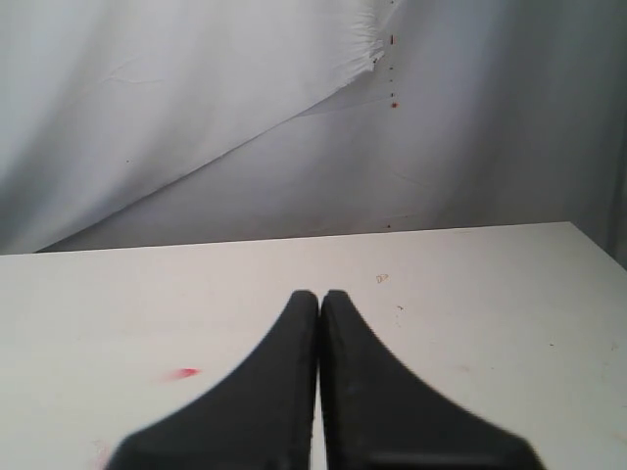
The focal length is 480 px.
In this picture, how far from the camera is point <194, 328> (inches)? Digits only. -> 20.5
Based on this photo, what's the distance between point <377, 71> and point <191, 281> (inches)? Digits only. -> 20.5
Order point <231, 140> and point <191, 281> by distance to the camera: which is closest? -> point <191, 281>
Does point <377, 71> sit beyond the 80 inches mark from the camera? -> No
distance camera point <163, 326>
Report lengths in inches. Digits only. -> 20.8
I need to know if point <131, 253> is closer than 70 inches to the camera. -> Yes
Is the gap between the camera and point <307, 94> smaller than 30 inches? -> No
